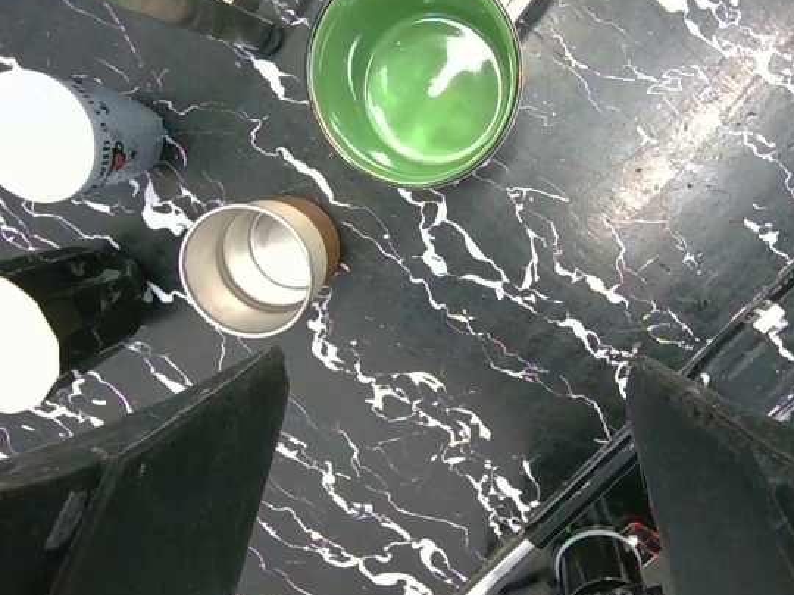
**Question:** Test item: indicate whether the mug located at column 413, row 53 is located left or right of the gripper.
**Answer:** Left, that's it.

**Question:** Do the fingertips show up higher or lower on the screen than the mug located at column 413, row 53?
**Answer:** The fingertips are lower in the photo.

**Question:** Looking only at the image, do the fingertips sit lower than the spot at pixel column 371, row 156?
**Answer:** Yes.

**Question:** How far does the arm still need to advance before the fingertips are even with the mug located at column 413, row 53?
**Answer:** The mug located at column 413, row 53 is 26.1 cm ahead.

